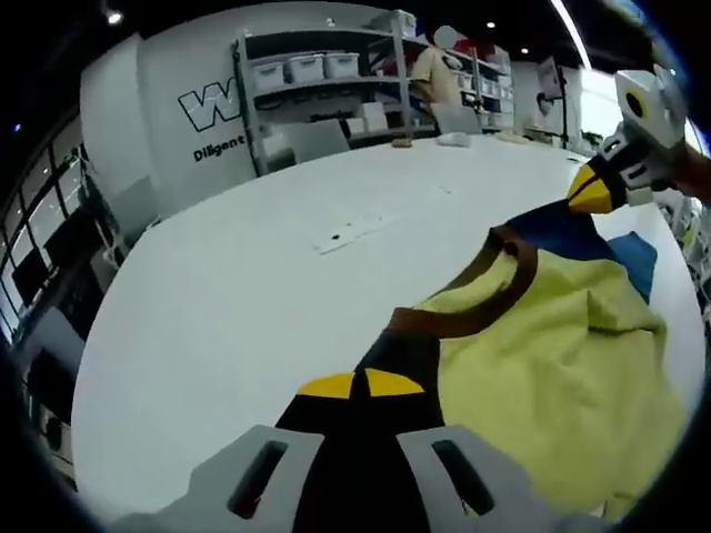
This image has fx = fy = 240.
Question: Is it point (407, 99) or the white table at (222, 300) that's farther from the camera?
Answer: Point (407, 99)

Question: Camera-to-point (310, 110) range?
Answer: 208 centimeters

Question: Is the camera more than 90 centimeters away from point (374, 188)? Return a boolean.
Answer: False

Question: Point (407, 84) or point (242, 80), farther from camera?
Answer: Point (407, 84)

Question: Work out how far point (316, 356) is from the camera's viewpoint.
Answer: 16 centimeters

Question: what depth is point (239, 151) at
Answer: 188 centimeters

